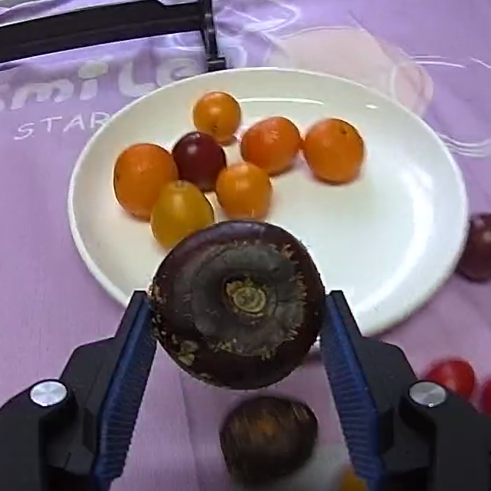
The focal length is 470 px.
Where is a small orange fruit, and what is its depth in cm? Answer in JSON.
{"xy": [335, 148], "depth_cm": 31.1}
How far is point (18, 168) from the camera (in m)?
0.348
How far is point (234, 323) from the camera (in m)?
0.107
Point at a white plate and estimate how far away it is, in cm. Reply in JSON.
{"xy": [386, 235], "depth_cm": 29.2}
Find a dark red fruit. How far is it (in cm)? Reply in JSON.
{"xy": [489, 242], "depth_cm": 25.4}
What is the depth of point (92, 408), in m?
0.075
